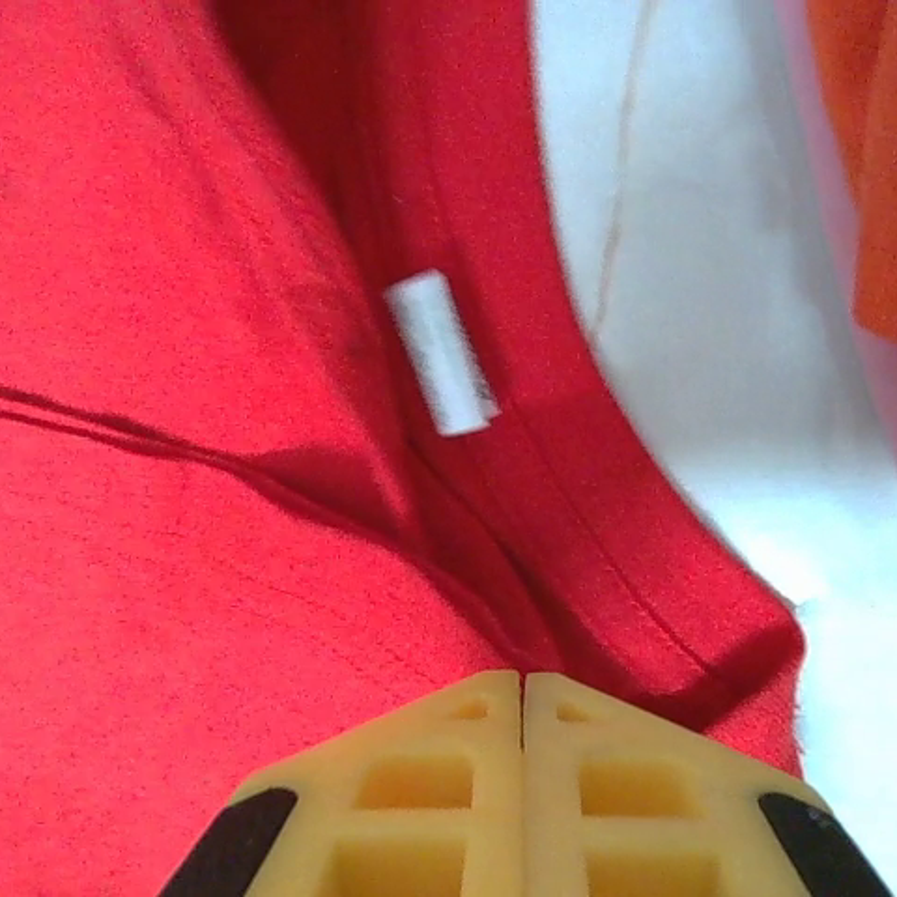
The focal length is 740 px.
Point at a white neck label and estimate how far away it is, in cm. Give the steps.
Location: (440, 352)
Opposite edges: (411, 279), (472, 432)
Apparent size = √((472 - 411)² + (432 - 279)²) = 165 px
True size ≈ 2.6 cm
Distance from the camera = focal length · true size / apparent size = 740 · 2.6 / 165 = 11.7 cm
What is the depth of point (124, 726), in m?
0.15
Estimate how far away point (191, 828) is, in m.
0.15
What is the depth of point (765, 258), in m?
0.11
